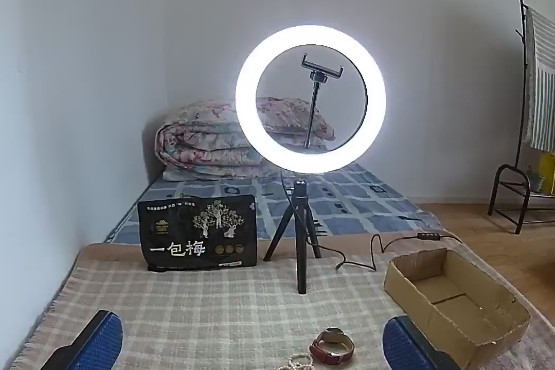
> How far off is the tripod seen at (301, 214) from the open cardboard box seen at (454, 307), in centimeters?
34.3 cm.
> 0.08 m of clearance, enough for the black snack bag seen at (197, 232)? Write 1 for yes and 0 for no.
0
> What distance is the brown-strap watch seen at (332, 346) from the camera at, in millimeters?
436 mm.
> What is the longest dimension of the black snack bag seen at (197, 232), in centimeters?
23.4 cm.
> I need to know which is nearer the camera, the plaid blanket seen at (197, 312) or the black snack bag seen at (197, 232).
The plaid blanket.
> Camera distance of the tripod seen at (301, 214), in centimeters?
57.8 cm.
